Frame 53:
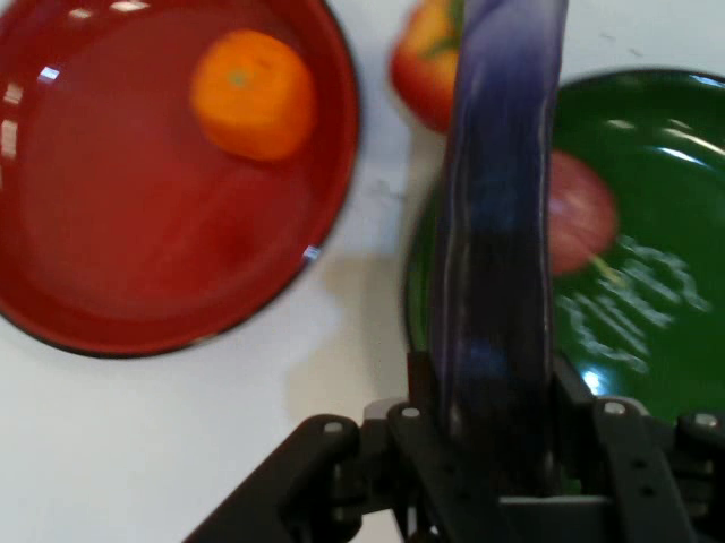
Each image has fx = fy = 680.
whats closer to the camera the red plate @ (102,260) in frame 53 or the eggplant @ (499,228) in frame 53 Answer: the eggplant
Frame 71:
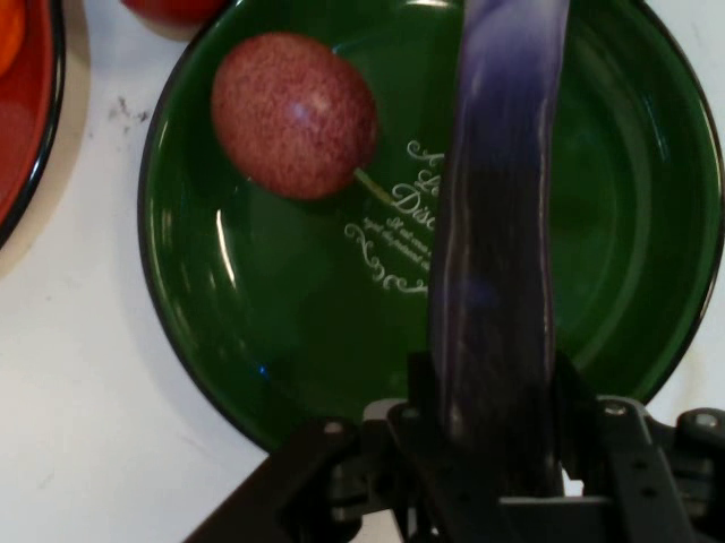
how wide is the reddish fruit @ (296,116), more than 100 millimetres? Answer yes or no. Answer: no
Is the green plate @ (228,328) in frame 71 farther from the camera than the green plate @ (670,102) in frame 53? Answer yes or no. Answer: no
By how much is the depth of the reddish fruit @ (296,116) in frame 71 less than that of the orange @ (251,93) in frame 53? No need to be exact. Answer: 100 millimetres
